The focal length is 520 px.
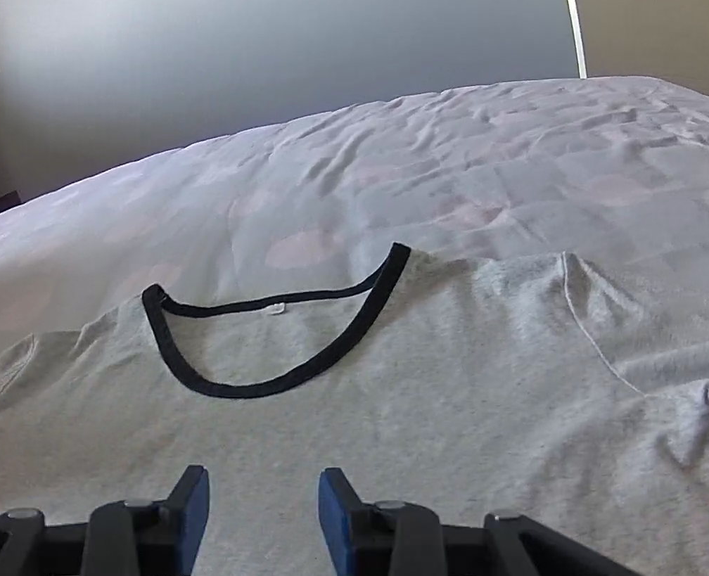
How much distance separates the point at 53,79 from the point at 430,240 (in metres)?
1.90

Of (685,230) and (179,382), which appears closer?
(179,382)

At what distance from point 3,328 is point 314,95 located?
1.52 m

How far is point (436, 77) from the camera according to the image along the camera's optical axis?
1751 millimetres

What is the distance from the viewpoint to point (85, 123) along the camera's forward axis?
1.78 meters

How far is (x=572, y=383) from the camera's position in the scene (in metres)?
0.27

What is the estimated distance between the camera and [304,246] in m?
0.47

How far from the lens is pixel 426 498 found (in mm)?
220

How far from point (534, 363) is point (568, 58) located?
1793 mm

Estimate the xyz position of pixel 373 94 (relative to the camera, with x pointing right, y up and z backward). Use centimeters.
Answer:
(8.5, 68.3, -178.3)

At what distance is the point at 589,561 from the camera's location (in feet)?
0.23

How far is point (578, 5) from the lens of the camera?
153.0 cm

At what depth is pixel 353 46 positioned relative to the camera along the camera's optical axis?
1.71 m

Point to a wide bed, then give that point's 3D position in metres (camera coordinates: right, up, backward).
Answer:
[520, 162], at (0.192, 0.145, -0.572)

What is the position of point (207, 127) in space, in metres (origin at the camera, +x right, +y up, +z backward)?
(-0.516, 0.597, -1.818)

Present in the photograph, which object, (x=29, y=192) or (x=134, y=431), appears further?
(x=29, y=192)

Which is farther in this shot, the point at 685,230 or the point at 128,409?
the point at 685,230

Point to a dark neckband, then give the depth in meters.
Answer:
(324,359), 0.315 meters

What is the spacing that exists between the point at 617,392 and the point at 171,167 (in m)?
0.88
